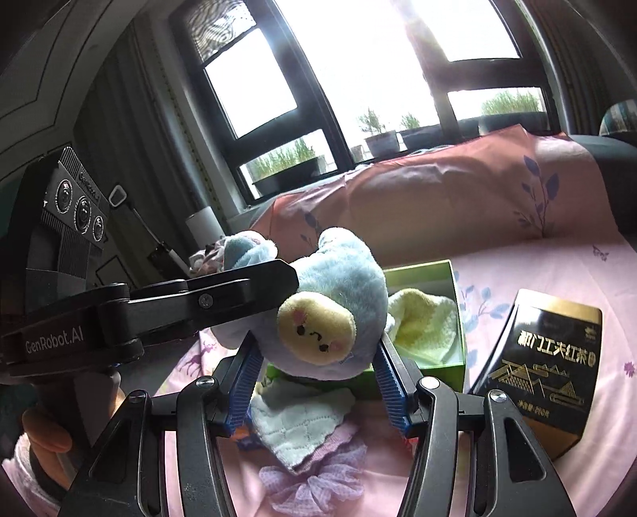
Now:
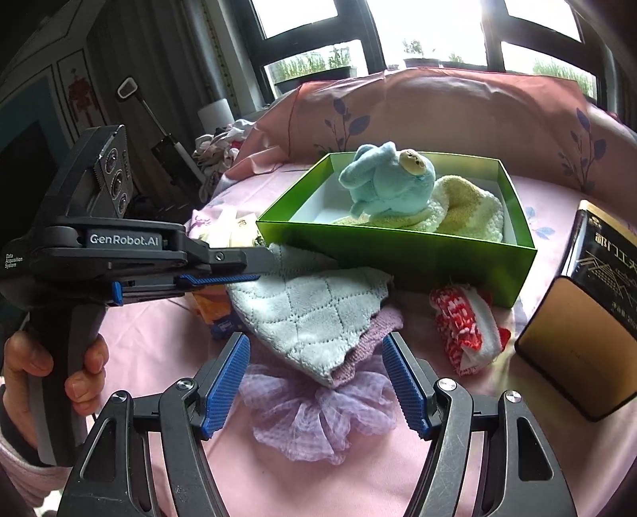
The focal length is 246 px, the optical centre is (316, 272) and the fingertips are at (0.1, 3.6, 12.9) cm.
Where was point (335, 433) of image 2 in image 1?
[320, 500]
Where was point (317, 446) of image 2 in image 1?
[310, 508]
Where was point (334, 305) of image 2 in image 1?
[306, 425]
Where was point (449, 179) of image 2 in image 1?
[405, 294]
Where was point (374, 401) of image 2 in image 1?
[343, 481]
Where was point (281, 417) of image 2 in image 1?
[289, 495]
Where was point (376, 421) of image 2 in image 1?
[346, 492]
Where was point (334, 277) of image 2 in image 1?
[311, 403]
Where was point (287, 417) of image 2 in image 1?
[292, 495]
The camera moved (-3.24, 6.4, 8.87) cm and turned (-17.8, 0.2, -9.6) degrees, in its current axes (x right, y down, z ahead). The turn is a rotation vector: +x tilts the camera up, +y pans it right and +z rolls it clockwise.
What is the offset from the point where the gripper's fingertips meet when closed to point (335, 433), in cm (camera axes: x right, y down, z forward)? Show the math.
Same point in image 1: (320, 500)
Lens distortion: too large to triangulate
Depth ≈ 12.2 cm
Right of the camera ≈ 1.1 cm
Down from the camera ≈ 9.5 cm
Offset = (right, down, depth) − fingertips = (1.1, 9.5, 12.2) − (0.1, 3.6, 12.9) = (1.0, 5.9, -0.7) cm
Would closing now pinch that exact spot? no
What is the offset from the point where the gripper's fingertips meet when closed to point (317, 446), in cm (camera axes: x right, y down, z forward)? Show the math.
Same point in image 1: (310, 508)
Lens distortion: too large to triangulate
Depth ≈ 11.6 cm
Right of the camera ≈ 0.0 cm
Down from the camera ≈ 10.1 cm
Offset = (right, down, depth) − fingertips = (0.0, 10.1, 11.6) − (0.1, 3.6, 12.9) = (-0.1, 6.5, -1.3) cm
Would closing now pinch that exact spot? no
